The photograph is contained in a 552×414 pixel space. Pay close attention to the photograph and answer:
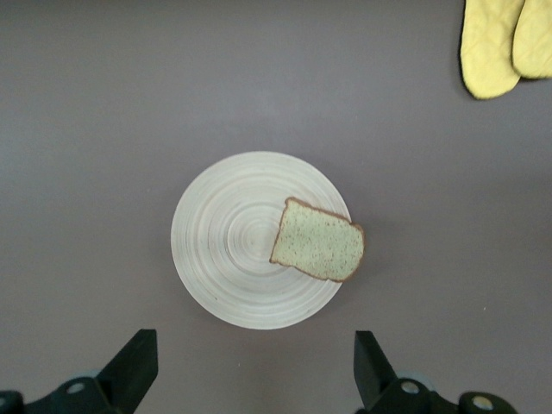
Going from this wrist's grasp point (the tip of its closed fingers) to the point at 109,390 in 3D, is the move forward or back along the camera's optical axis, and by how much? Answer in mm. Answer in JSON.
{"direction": "back", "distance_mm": 52}

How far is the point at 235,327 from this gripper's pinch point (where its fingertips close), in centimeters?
47.8

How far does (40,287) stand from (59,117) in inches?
12.09

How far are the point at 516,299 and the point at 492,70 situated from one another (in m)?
0.40

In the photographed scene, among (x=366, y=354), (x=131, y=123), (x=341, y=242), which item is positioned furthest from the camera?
(x=131, y=123)

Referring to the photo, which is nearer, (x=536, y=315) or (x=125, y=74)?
(x=125, y=74)

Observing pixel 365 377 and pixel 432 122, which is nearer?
pixel 365 377

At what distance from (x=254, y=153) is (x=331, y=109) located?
15.0cm

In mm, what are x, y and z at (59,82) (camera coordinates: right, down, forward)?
(-364, -214, 551)

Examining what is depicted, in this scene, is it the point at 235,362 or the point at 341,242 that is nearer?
the point at 341,242

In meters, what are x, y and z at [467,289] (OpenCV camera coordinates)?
(0.338, 0.140, 0.592)

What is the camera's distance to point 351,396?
625 millimetres

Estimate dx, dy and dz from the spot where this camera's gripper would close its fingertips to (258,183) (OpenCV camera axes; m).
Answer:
(-0.023, -0.108, 0.388)

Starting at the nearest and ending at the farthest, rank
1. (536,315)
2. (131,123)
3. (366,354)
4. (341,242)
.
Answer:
(366,354)
(341,242)
(131,123)
(536,315)

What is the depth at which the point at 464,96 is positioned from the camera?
1.791ft

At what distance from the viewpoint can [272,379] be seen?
0.62m

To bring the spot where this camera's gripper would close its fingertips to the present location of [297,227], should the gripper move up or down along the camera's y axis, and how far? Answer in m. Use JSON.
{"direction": "up", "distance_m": 0.035}

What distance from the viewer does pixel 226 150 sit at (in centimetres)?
56.7

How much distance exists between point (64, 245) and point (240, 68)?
0.44 metres

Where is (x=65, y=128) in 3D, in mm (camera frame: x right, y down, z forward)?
(-362, -139, 562)

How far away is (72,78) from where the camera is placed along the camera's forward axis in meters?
0.55

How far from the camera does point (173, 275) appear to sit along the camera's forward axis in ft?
1.97

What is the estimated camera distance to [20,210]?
0.58 meters

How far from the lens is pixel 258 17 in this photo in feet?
1.75

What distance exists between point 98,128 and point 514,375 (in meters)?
0.87

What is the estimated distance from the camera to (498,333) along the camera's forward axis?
1.978ft

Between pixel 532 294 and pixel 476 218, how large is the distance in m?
0.18
